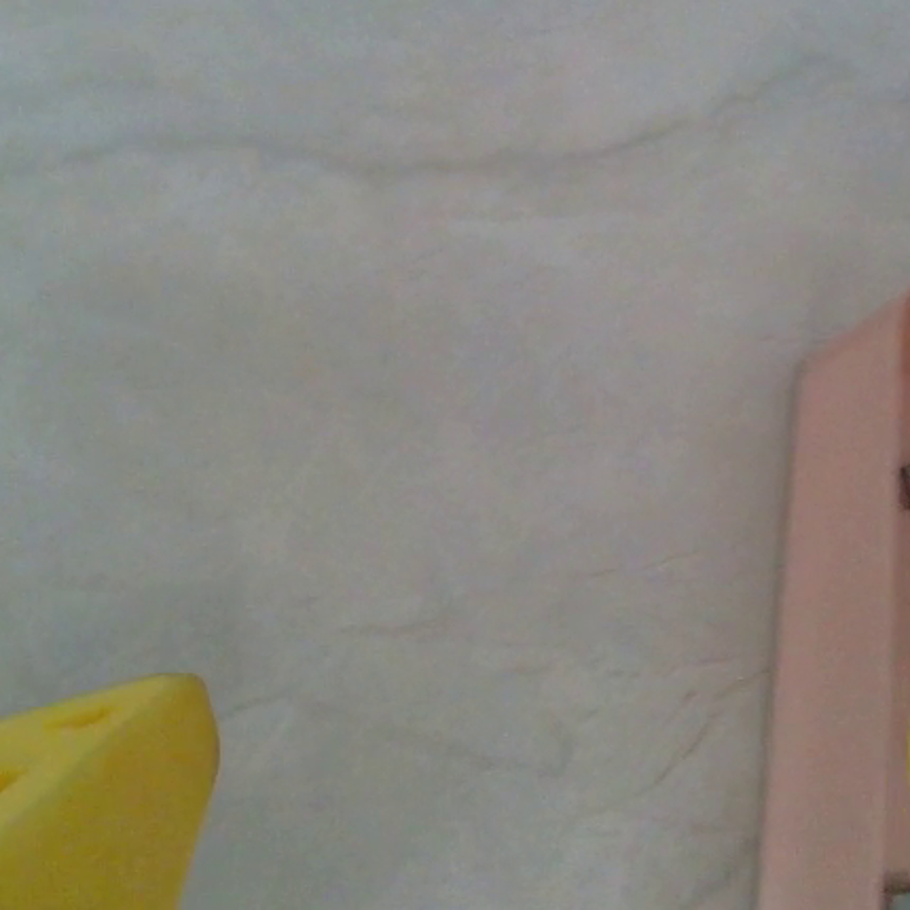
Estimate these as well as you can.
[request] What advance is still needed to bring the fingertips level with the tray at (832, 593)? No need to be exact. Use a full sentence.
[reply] To be level with the tray at (832, 593), the gripper must still advance 8cm.
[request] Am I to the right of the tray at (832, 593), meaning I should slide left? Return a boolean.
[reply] False
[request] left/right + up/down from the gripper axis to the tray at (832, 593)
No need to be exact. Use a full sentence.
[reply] In the gripper frame, pointing the fingers straight at the tray at (832, 593) calls for a shift of 6cm right and 5cm down.
